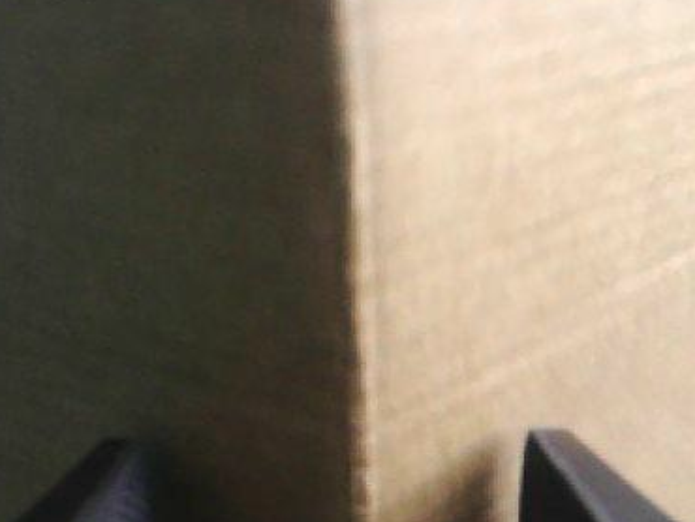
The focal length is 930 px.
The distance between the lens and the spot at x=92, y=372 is 12.6 centimetres.
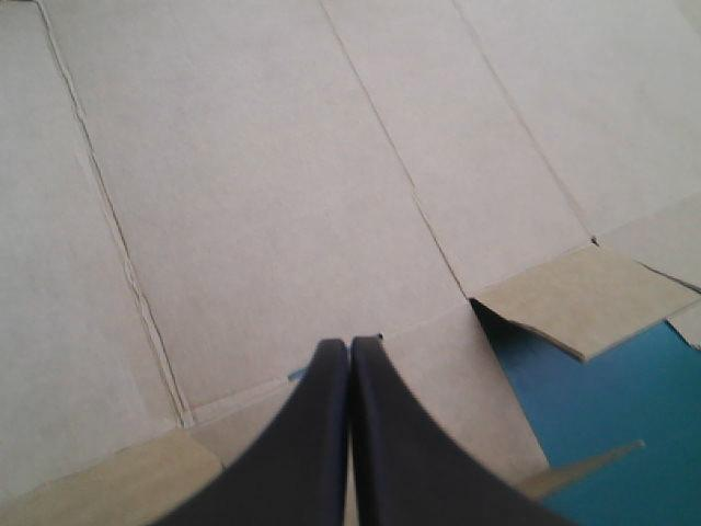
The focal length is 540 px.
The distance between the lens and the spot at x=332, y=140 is 35.4 centimetres.
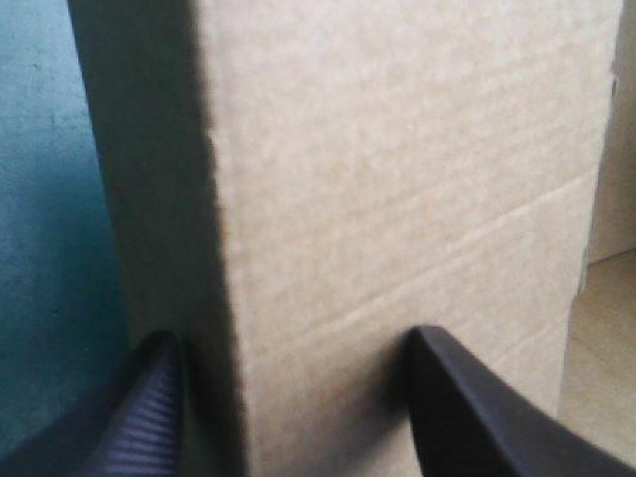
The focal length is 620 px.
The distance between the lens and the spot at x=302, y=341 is 10.2 centimetres.
